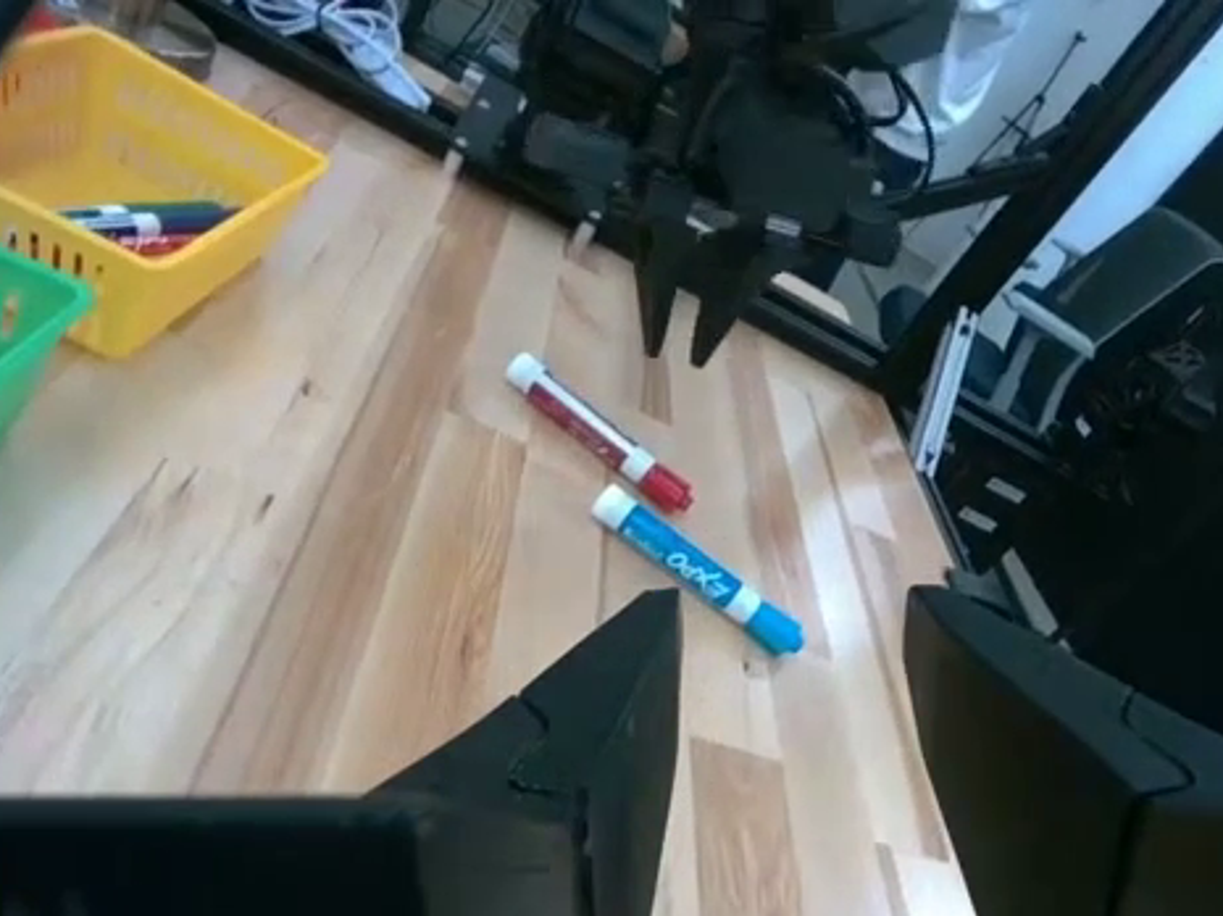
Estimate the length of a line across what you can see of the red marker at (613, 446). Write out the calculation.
Physical size ~ 12.3 cm
Opposite edges: (511, 362), (688, 507)
Size in pixels = sqrt((688 - 511)**2 + (507 - 362)**2) = 229 px
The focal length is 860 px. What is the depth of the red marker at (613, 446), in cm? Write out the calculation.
Distance from the camera = focal length * physical size / size in pixels = 860 * 12.3 / 229 = 46.2 cm
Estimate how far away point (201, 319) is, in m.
0.369
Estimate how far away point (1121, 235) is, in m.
2.366
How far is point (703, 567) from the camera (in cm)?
41.3
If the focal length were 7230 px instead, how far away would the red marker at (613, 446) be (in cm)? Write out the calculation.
Distance from the camera = focal length * physical size / size in pixels = 7230 * 12.3 / 229 = 388.3 cm
